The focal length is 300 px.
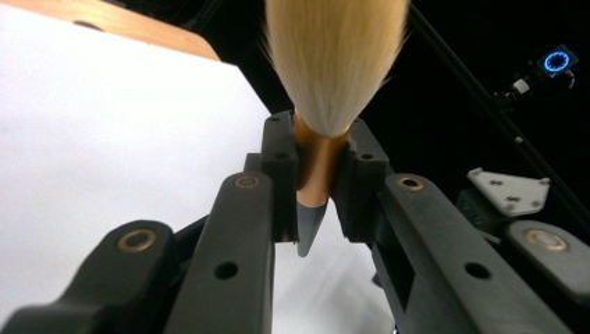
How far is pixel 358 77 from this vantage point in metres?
0.07

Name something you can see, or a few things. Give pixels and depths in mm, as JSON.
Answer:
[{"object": "brush", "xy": [320, 139], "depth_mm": 94}]

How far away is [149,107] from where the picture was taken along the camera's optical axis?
330 mm

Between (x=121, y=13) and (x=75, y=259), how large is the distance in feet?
1.32

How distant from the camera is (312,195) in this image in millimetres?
111

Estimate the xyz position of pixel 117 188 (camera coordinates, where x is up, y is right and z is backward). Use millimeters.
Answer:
(-17, -143, -242)

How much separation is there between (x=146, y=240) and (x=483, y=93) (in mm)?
1184

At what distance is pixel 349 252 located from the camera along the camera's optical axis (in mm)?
460

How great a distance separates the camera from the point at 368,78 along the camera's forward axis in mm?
76

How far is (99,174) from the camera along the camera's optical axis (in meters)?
0.24

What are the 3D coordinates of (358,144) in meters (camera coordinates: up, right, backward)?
(0.007, 0.020, -0.095)

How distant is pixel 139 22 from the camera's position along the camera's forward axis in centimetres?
46.7

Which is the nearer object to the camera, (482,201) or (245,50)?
(482,201)

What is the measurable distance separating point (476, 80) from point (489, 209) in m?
0.94

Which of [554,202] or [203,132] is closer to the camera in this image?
[203,132]

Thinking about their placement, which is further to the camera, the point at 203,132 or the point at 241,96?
the point at 241,96

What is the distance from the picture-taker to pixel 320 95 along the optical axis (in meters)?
0.08

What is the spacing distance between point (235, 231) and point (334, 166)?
4.9 cm
